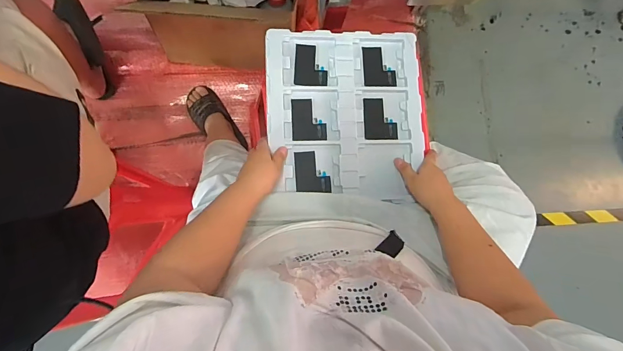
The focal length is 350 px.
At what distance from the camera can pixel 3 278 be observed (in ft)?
1.088

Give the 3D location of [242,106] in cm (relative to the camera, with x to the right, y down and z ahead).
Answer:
(-22.5, -22.3, 112.2)

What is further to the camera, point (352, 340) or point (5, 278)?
point (5, 278)

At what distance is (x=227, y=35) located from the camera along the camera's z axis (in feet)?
2.896

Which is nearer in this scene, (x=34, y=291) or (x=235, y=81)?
(x=34, y=291)

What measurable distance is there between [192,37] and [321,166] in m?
0.558

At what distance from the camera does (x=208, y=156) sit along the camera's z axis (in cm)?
82.4

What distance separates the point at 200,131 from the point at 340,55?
1.979 feet

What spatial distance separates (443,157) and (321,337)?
548 mm

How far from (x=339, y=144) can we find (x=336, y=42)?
19.2 centimetres

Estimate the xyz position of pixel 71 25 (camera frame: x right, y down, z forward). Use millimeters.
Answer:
(-633, -394, 912)

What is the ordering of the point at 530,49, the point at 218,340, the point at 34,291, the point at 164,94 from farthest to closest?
1. the point at 530,49
2. the point at 164,94
3. the point at 34,291
4. the point at 218,340

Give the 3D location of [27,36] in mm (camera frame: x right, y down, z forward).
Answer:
(-440, -214, 535)

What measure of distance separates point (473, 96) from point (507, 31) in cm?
31.2

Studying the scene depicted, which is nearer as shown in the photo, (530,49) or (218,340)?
(218,340)

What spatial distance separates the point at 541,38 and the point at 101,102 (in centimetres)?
152.8

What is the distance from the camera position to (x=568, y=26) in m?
1.285

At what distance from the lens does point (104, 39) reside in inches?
42.72

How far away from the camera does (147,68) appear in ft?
3.439

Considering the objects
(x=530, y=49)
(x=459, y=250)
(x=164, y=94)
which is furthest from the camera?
(x=530, y=49)

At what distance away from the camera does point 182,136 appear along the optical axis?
1.110 metres

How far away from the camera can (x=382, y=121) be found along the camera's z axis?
631 millimetres

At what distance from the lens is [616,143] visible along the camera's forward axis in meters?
1.238
